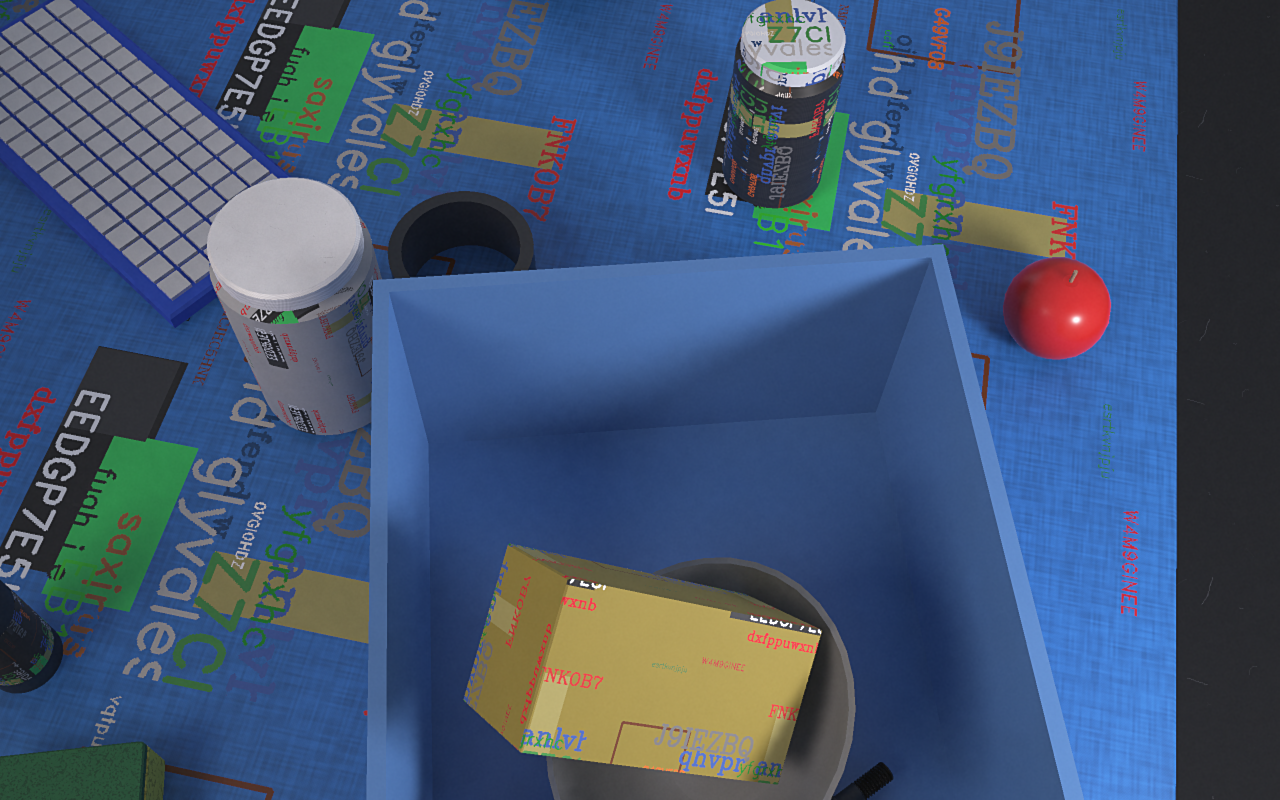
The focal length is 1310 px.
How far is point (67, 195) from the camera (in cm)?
89.0
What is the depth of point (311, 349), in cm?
73.0
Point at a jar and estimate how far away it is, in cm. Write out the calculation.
Pixel: (783, 102)
Opposite edges: (731, 92), (834, 114)
Span in the image = √((834 − 731)² + (114 − 92)²) = 105 px
Real span ≈ 6.8 cm
Distance = focal length × real span ÷ span in the image = 1310 × 6.8 ÷ 105 = 84.8 cm
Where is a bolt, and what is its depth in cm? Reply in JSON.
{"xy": [866, 784], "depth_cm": 70.2}
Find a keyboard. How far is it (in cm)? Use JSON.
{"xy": [120, 150], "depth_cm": 91.0}
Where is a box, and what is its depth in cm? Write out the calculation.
Pixel: (639, 669)
Opposite edges: (480, 640), (799, 708)
Span in the image = √((799 − 480)² + (708 − 640)²) = 326 px
Real span ≈ 14.5 cm
Distance = focal length × real span ÷ span in the image = 1310 × 14.5 ÷ 326 = 58.3 cm
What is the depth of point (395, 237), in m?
0.839
